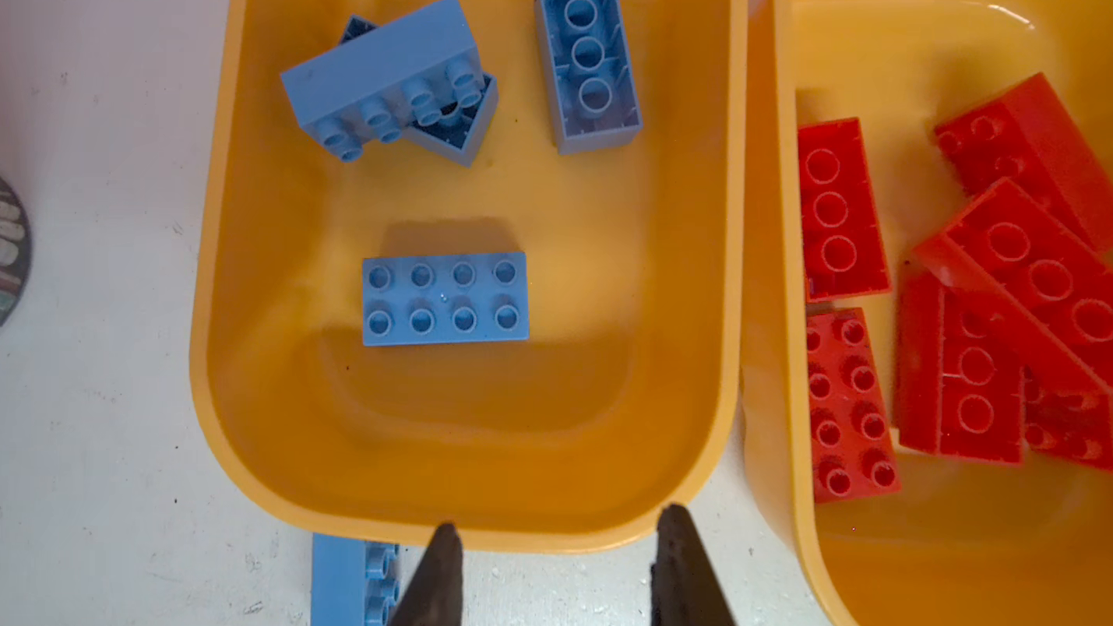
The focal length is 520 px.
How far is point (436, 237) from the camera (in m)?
0.223
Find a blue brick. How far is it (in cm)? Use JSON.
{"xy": [578, 8], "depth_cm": 21.2}
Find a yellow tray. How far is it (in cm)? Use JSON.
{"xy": [541, 440], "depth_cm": 21.1}
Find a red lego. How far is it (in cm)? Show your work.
Position in the image: (843, 236)
Edge pixels: (824, 123), (849, 296)
Apparent size = sqrt((849 - 824)^2 + (296 - 123)^2) = 175 px
True size: about 6.3 cm
Distance = focal length * true size / apparent size = 520 * 6.3 / 175 = 18.7 cm
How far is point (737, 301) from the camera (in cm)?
15.4
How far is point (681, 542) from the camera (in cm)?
8.1
